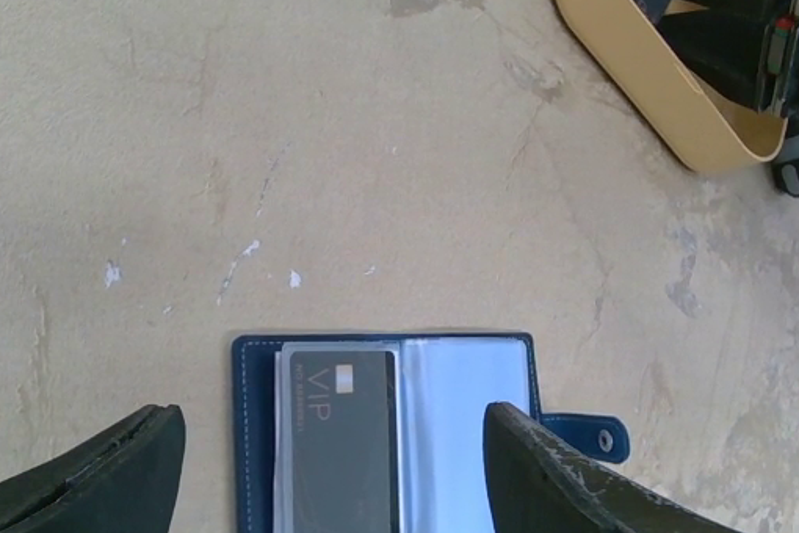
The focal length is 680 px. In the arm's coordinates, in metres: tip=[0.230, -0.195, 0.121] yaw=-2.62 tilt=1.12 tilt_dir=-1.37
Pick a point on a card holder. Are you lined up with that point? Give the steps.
Card holder: pixel (464, 370)
Going straight down, the gripper lands at: (172, 424)
Gap right in the image ≈ 0.126 m
Gap up in the image ≈ 0.026 m
Image right, in the arm's axes = (cos(yaw), sin(yaw)) = (cos(-2.62), sin(-2.62)) = (-0.867, -0.498)
Image up, in the arm's axes = (-sin(yaw), cos(yaw)) = (0.498, -0.867)
Move = gap right * image right + gap up * image up = 0.126 * (-0.867, -0.498) + 0.026 * (0.498, -0.867) = (-0.096, -0.085) m
Goal = tip + move = (0.230, -0.195) + (-0.096, -0.085) = (0.134, -0.280) m
Length of the move = sqrt((-0.096)^2 + (-0.085)^2) = 0.128 m
Lined up (within 0.02 m)? 0.128 >= 0.02, so no
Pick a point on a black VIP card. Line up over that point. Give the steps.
Black VIP card: pixel (343, 381)
Going straight down, the gripper lands at: (172, 424)
Gap right in the image ≈ 0.063 m
Gap up in the image ≈ 0.018 m
Image right, in the arm's axes = (cos(yaw), sin(yaw)) = (cos(-2.62), sin(-2.62)) = (-0.867, -0.498)
Image up, in the arm's axes = (-sin(yaw), cos(yaw)) = (0.498, -0.867)
Move = gap right * image right + gap up * image up = 0.063 * (-0.867, -0.498) + 0.018 * (0.498, -0.867) = (-0.046, -0.047) m
Goal = tip + move = (0.230, -0.195) + (-0.046, -0.047) = (0.184, -0.242) m
Length of the move = sqrt((-0.046)^2 + (-0.047)^2) = 0.066 m
Lined up to begin with (within 0.02 m)? 0.066 >= 0.02, so no
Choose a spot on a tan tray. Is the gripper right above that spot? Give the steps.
Tan tray: pixel (723, 138)
Going straight down, the gripper lands at: (172, 424)
Gap right in the image ≈ 0.300 m
Gap up in the image ≈ 0.169 m
Image right, in the arm's axes = (cos(yaw), sin(yaw)) = (cos(-2.62), sin(-2.62)) = (-0.867, -0.498)
Image up, in the arm's axes = (-sin(yaw), cos(yaw)) = (0.498, -0.867)
Move = gap right * image right + gap up * image up = 0.300 * (-0.867, -0.498) + 0.169 * (0.498, -0.867) = (-0.176, -0.296) m
Goal = tip + move = (0.230, -0.195) + (-0.176, -0.296) = (0.054, -0.491) m
Length of the move = sqrt((-0.176)^2 + (-0.296)^2) = 0.344 m
Lined up (within 0.02 m)? 0.344 >= 0.02, so no
